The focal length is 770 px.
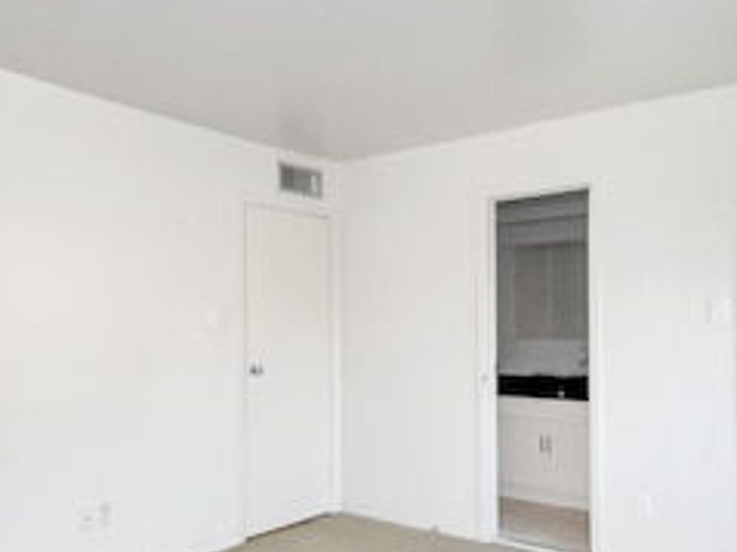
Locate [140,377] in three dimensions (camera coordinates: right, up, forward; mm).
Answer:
(-1174, -525, 3804)

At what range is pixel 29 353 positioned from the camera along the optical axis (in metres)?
3.31

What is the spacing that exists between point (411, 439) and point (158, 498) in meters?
1.60

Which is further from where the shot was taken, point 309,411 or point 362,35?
point 309,411

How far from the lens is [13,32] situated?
2.89 m

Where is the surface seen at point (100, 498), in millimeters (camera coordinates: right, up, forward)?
(-1302, -1073, 3555)

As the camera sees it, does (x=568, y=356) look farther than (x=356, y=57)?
Yes

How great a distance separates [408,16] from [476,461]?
262cm

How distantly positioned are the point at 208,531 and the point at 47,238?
5.93ft

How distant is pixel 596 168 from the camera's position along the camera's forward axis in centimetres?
410

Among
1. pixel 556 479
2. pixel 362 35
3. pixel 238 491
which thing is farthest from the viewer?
pixel 556 479

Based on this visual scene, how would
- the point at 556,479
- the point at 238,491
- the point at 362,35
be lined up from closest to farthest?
1. the point at 362,35
2. the point at 238,491
3. the point at 556,479

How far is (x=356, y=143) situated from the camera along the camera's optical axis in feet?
15.3

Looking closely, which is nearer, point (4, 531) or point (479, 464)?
point (4, 531)

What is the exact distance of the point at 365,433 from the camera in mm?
4921

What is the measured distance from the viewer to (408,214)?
15.8ft

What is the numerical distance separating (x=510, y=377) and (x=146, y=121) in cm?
326

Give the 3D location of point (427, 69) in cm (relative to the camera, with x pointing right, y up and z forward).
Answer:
(24, 88, 341)

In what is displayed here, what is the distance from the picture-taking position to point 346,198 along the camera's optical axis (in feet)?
16.7

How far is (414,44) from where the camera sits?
312 cm

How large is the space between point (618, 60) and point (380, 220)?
1931mm

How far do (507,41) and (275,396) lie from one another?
2.50m

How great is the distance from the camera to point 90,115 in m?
3.66
